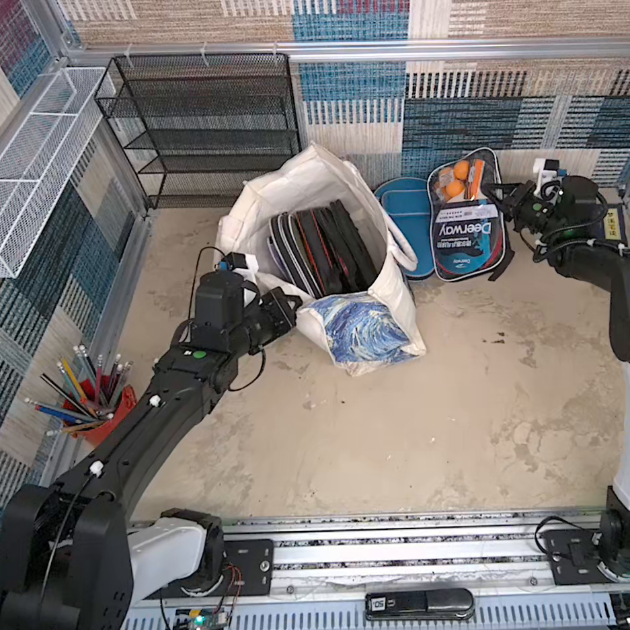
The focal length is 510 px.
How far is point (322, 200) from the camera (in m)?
1.020
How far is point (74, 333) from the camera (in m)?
0.982
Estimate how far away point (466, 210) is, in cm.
102.7
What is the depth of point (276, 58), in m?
0.944
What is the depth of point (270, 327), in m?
0.749
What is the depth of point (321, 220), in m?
0.963
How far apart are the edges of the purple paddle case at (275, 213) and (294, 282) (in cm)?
14.3
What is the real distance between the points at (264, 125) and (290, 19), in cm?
26.0
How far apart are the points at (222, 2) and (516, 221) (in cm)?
66.4
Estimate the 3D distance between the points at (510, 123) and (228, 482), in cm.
90.0
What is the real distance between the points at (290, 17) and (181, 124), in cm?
35.6
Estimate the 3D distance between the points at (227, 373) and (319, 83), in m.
0.639
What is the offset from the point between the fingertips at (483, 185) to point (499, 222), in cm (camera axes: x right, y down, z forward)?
1.8, 7.8, -5.0
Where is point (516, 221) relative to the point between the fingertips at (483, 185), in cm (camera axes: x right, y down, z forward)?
5.1, 7.5, -5.2
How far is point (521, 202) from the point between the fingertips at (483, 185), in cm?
10.5
